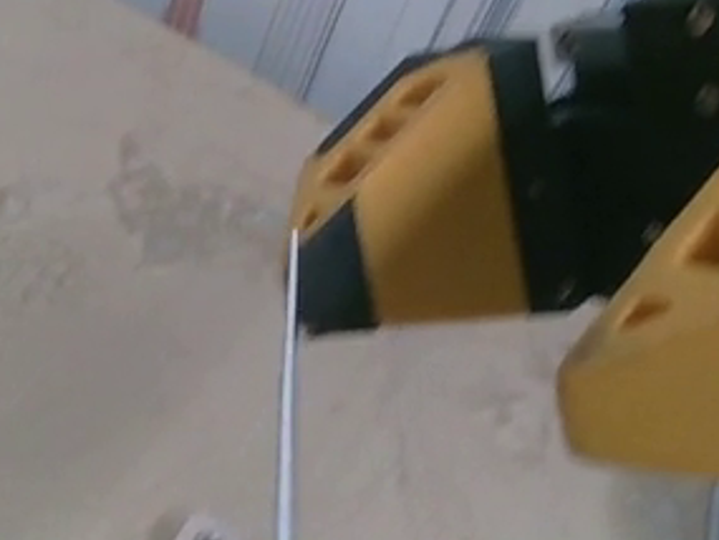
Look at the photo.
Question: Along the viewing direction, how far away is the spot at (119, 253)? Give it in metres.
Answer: 0.509 metres

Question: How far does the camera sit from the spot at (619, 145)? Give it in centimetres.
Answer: 20.7 centimetres

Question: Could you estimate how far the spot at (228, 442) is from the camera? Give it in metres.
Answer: 0.441 metres

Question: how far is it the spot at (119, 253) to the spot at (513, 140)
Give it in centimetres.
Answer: 34.0 centimetres

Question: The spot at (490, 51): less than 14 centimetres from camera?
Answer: no

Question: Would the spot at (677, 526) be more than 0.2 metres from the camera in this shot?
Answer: yes

